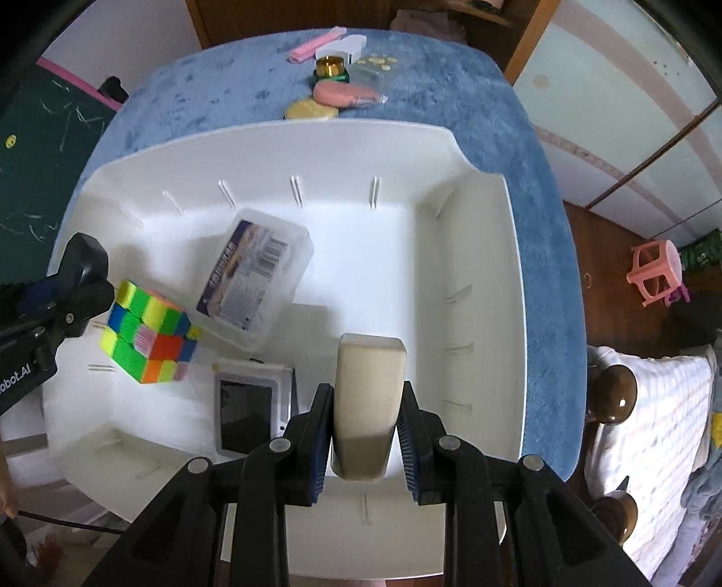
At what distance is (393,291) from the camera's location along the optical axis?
7.68 inches

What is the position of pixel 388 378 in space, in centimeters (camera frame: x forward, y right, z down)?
(8.6, 0.7, 1.9)

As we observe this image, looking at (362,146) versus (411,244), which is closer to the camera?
(362,146)

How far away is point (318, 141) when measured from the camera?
0.138 m

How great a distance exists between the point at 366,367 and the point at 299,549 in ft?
0.372

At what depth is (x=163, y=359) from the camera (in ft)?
0.465

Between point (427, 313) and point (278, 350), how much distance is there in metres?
0.107

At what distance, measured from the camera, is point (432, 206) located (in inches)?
7.71

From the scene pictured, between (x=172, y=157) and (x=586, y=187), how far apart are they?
54.79 inches

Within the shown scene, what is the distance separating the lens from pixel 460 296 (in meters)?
0.178

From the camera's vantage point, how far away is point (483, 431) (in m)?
0.134

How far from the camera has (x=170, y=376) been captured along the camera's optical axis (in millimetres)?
155

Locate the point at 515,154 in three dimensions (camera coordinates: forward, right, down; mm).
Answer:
(228, 160, -177)

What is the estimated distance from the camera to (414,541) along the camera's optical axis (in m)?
0.118

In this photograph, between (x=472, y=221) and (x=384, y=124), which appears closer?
(x=384, y=124)

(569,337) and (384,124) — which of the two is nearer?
(384,124)

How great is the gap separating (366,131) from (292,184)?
71mm

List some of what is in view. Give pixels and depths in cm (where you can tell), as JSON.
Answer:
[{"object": "beige block", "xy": [368, 398], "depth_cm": 8.6}, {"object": "clear box", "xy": [257, 289]}, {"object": "white bin", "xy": [479, 253], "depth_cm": 15.2}, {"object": "cube", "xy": [149, 339], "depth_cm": 13.0}]
